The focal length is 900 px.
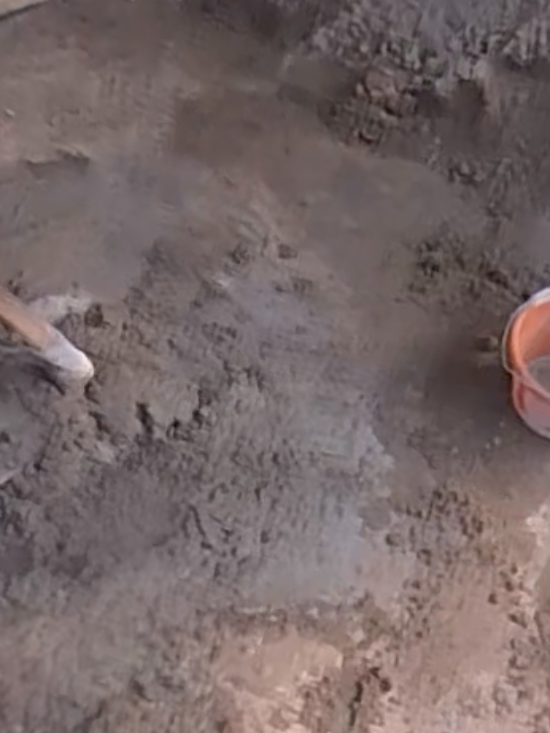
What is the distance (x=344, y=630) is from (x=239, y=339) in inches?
19.25

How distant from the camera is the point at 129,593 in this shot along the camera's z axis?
1.183 metres

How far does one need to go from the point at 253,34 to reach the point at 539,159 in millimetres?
666

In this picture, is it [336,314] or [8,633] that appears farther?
[336,314]

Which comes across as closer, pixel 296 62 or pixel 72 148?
pixel 72 148

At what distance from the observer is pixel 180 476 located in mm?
1277

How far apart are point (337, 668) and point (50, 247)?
863 millimetres

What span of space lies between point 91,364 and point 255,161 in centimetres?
60.0

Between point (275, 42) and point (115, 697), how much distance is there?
1.383 metres

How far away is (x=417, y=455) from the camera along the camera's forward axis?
55.19 inches

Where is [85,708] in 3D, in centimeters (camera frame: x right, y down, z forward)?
(-23.9, 43.0, 110.5)

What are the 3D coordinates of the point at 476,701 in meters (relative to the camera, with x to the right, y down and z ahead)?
(0.262, 0.440, 1.179)

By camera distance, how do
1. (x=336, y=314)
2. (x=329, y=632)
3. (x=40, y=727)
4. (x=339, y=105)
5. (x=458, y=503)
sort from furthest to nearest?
(x=339, y=105), (x=336, y=314), (x=458, y=503), (x=329, y=632), (x=40, y=727)

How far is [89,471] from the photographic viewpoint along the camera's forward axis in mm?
1270

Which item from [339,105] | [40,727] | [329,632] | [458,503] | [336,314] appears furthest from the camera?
[339,105]

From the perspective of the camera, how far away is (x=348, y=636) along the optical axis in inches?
47.98

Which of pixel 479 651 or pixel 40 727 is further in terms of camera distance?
pixel 479 651

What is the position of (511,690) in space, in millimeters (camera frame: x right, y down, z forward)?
(311, 430, 1194)

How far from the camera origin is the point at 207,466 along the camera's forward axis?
1.281 meters

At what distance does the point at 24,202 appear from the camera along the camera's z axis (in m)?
1.603

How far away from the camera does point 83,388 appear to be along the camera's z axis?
1305 millimetres

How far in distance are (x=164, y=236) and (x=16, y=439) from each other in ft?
1.688

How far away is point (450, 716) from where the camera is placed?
45.76 inches
